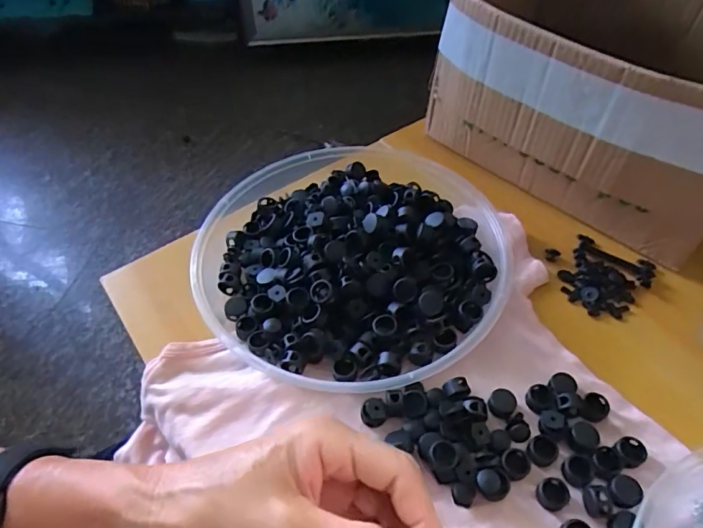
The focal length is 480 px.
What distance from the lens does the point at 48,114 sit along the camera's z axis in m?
1.39

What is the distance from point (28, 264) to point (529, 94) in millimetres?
1104

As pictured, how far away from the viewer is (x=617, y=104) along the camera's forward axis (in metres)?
0.33

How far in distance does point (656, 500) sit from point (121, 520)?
0.29 metres

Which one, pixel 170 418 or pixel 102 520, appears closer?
pixel 102 520

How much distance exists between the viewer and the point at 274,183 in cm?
44.4

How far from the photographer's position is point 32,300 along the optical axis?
1002 millimetres

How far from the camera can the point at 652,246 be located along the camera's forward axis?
0.39 m

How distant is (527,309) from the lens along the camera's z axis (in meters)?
0.36

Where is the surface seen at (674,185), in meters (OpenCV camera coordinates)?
(0.235, -0.057, 0.350)

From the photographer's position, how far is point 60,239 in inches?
43.19

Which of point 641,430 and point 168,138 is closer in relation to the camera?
point 641,430

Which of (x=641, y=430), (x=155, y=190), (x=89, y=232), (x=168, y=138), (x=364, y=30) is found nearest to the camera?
(x=641, y=430)

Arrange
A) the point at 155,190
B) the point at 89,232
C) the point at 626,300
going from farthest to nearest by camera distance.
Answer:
the point at 155,190
the point at 89,232
the point at 626,300

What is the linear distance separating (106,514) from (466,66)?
1.297 ft

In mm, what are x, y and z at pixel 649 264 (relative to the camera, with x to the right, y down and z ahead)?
(244, 1, 395)

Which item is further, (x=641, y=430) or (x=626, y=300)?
(x=626, y=300)

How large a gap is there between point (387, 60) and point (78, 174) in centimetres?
94.1

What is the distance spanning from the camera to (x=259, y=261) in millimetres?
386

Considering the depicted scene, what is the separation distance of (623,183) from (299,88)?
123.9 centimetres

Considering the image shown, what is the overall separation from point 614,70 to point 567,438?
24.0 cm

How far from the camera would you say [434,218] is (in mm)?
387

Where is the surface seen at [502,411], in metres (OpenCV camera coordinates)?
(0.099, 0.096, 0.316)
